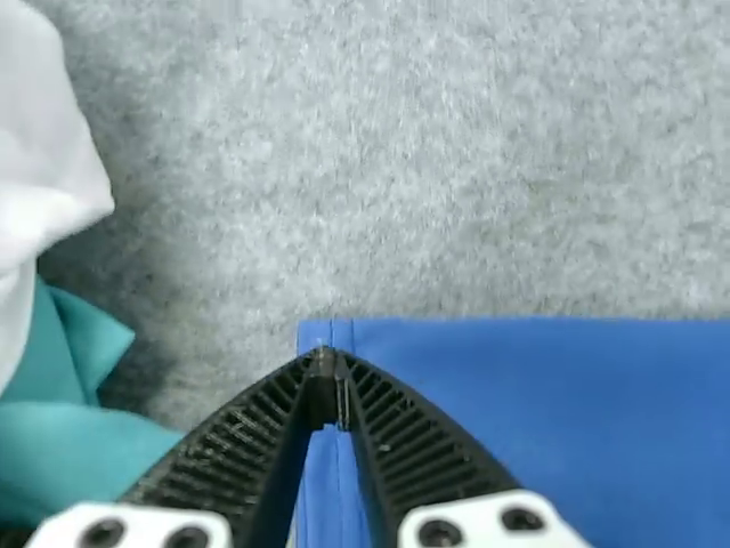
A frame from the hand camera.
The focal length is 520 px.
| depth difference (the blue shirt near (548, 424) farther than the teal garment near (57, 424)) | 50mm. |
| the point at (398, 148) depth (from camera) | 197mm. |
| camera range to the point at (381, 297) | 189mm. |
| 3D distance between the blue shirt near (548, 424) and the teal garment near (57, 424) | 147mm. |
